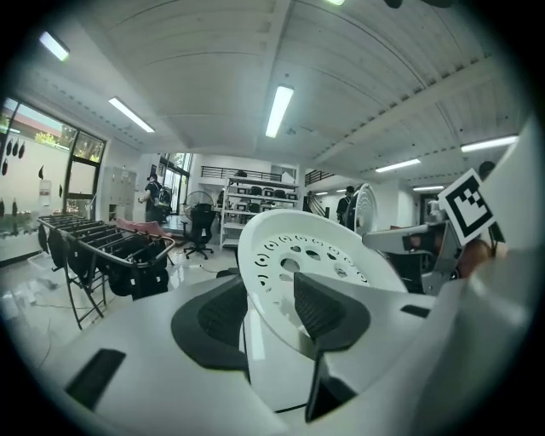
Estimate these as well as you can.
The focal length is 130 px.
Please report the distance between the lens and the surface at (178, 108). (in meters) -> About 1.646 meters.
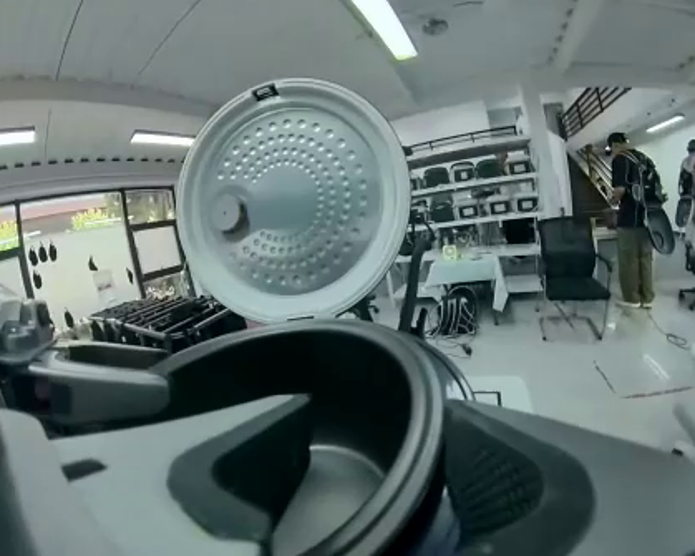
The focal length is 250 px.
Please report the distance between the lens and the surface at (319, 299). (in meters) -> About 0.264 meters.
